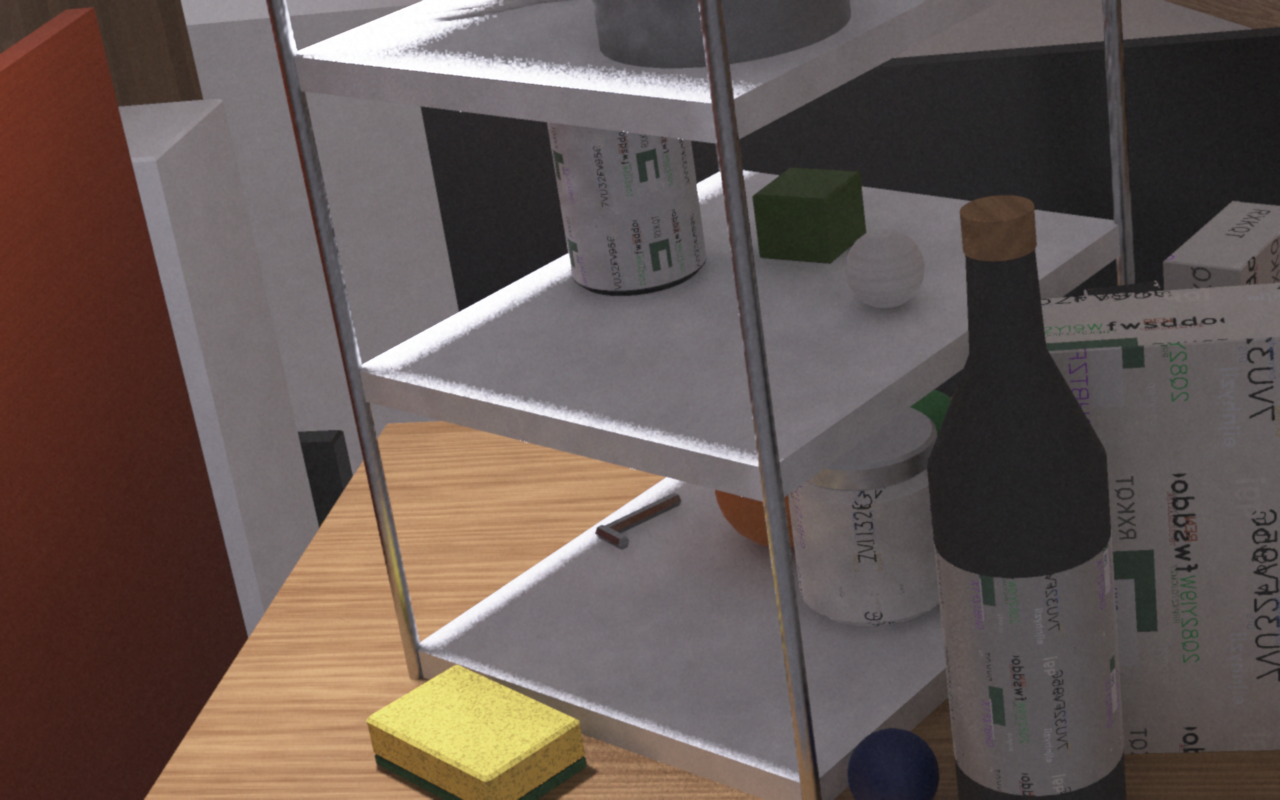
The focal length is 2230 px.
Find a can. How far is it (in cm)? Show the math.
Pixel: (627, 209)
Endpoints: (562, 212), (697, 194)
Size in pixels = sqrt((697 - 562)^2 + (212 - 194)^2) = 136 px
Actual size: about 7.2 cm
Distance = focal length * actual size / size in pixels = 2230 * 7.2 / 136 = 118.1 cm
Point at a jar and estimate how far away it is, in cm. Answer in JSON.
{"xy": [870, 529], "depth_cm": 114.0}
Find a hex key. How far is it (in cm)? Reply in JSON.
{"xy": [634, 520], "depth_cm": 130.8}
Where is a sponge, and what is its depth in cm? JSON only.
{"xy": [476, 740], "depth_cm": 110.4}
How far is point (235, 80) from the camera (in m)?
5.437
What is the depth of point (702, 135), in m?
0.925
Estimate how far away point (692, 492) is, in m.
1.341
